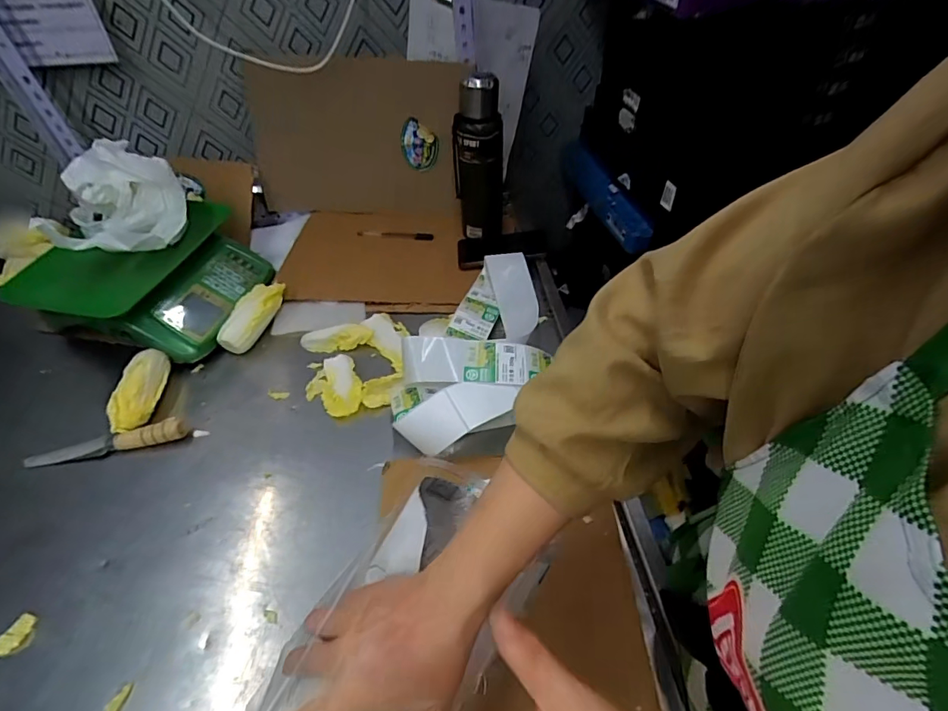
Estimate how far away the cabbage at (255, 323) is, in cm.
75.3
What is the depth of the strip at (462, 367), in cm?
67.6
